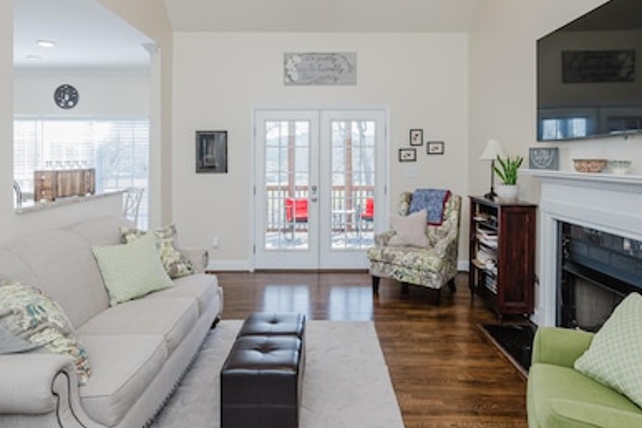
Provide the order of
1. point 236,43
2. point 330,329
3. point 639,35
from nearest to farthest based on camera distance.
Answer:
point 639,35 → point 330,329 → point 236,43

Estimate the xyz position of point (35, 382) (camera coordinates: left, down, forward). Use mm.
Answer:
(1018, 600, 1821)

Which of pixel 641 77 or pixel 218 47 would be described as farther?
pixel 218 47

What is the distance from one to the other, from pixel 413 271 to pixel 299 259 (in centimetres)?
195

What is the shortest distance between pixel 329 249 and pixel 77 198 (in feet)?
10.2

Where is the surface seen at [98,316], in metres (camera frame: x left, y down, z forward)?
(1.37, 0.63, 3.10)

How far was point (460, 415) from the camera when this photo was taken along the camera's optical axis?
2627 mm

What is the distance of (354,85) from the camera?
5956mm

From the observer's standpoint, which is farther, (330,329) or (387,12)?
(387,12)

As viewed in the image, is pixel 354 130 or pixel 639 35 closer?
pixel 639 35

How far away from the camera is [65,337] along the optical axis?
218 centimetres

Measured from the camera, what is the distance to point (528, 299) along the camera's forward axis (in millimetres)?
4029

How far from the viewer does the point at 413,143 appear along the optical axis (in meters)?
5.98

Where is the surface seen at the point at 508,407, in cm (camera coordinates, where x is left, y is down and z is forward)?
(-109, 110, 269)

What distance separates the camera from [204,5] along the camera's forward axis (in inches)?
220

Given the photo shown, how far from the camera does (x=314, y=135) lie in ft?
19.8

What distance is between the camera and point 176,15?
5729 millimetres

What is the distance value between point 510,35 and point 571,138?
1763 mm

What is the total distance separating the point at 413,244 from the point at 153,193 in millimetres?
3044

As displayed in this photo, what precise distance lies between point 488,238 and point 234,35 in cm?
396

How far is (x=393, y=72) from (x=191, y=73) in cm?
257

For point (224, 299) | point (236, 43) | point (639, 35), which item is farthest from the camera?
point (236, 43)

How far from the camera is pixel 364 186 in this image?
6099 mm
